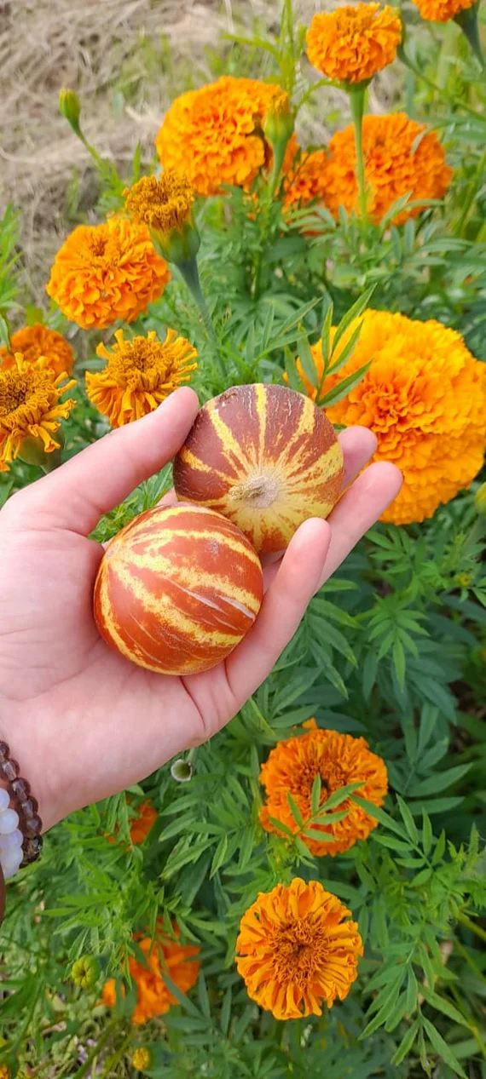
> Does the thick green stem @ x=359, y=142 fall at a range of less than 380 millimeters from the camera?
no
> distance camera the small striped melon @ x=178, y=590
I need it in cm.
The depth is 37.2 centimeters.
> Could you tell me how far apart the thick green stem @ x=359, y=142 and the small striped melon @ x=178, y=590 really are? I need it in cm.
I get 23.9 centimeters.
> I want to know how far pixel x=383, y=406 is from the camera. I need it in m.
It's 0.433 meters away.
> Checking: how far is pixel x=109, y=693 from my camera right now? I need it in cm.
Looks like 42.3 centimeters.
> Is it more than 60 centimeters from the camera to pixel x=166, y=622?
no
